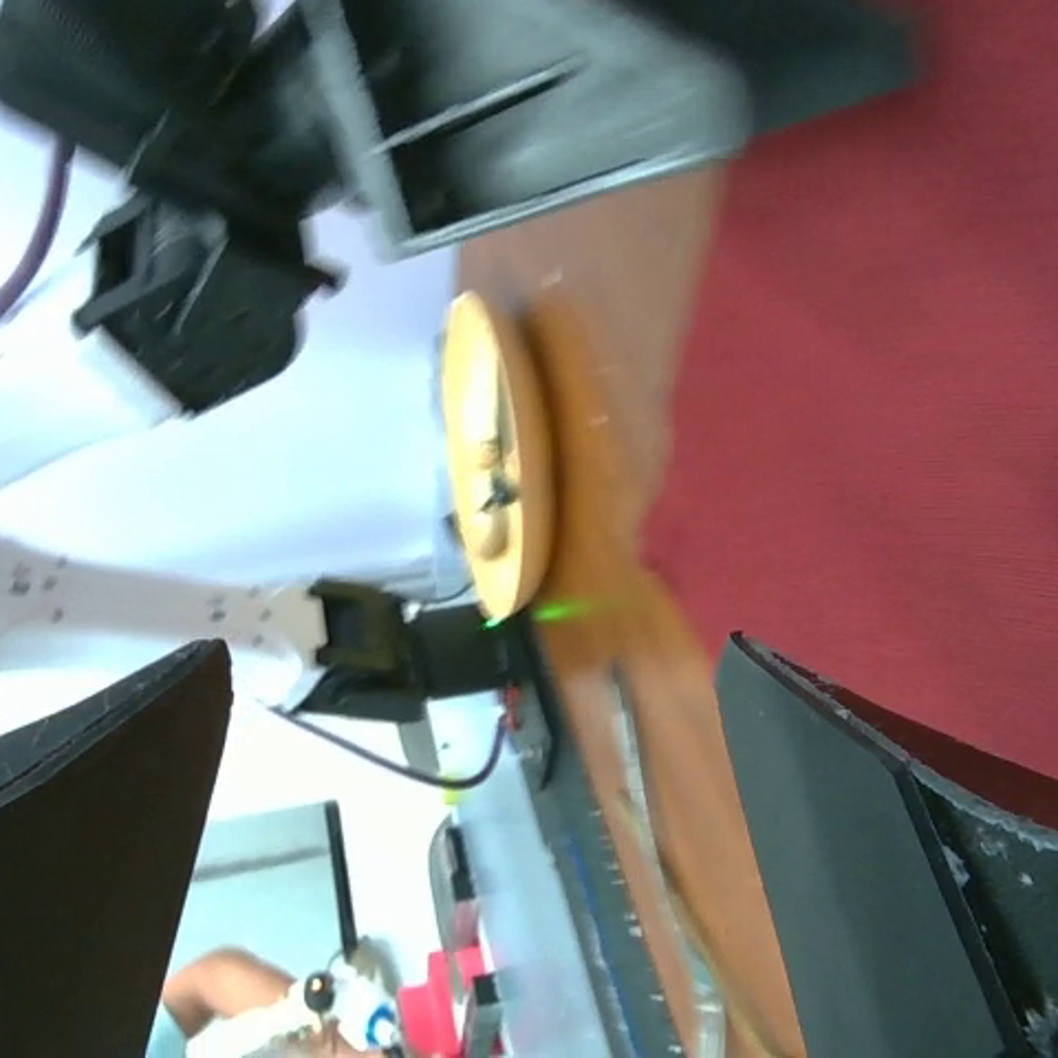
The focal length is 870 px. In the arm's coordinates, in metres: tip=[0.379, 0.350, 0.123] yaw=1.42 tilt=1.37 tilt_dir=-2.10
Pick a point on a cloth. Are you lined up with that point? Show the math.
Cloth: at (915, 494)
Where the gripper would land if lowered vertically: (1004, 575)
Offset right in the image ≈ -0.029 m
Offset up in the image ≈ 0.004 m
Image right, in the arm's axes = (cos(yaw), sin(yaw)) = (cos(1.42), sin(1.42)) = (0.150, 0.989)
Image up, in the arm's axes = (-sin(yaw), cos(yaw)) = (-0.989, 0.150)
Move = offset right × image right + offset up × image up = -0.029 × (0.150, 0.989) + 0.004 × (-0.989, 0.150) = (-0.008, -0.028) m
New position = tip + move = (0.379, 0.350) + (-0.008, -0.028) = (0.371, 0.322) m
Distance to move = √((-0.008)² + (-0.028)²) = 0.029 m
Lined up (within 0.02 m)? 0.029 ≥ 0.02, so no
